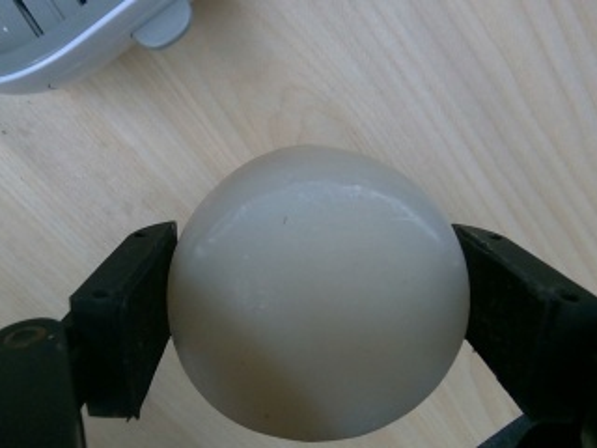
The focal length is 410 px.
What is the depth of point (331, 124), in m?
0.181
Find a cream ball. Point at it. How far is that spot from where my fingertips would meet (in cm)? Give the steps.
Where the fingertips would meet: pixel (307, 247), depth ≈ 11.2 cm
Cream ball: pixel (318, 275), depth ≈ 7.6 cm
Ahead = object depth − fingertip depth = 7.6 − 11.2 = -3.6 cm
Right of the fingertips ≈ -0.1 cm
Down from the fingertips ≈ 0.3 cm
Straight-line distance = √(ahead² + right² + down²) = √((-3.6)² + (-0.1)² + 0.3²) = 3.6 cm
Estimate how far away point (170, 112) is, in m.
0.172
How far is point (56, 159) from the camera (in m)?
0.172
